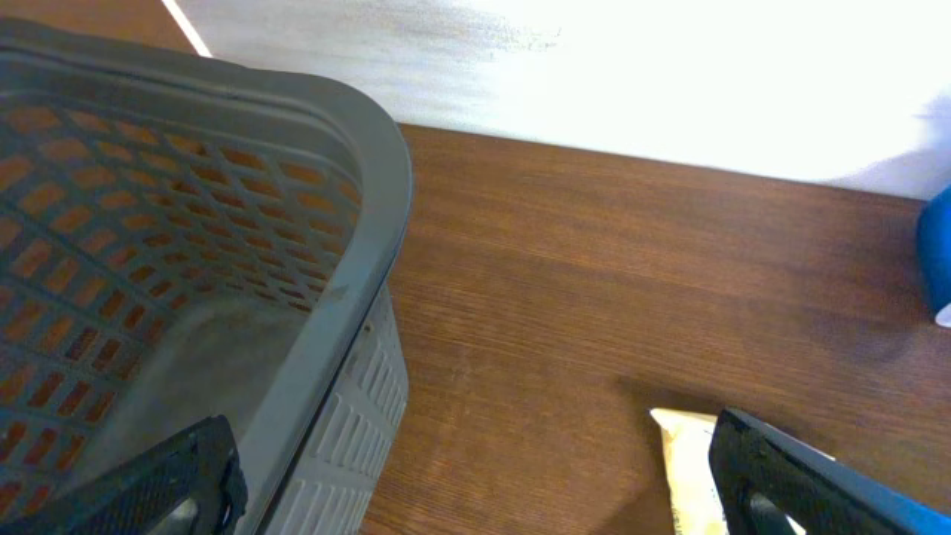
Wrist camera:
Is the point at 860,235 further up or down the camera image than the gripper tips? up
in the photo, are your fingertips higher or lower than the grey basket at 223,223 lower
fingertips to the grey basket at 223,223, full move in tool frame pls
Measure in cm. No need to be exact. 17 cm to the left, 4 cm down and 23 cm forward
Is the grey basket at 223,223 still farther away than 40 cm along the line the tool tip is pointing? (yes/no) no
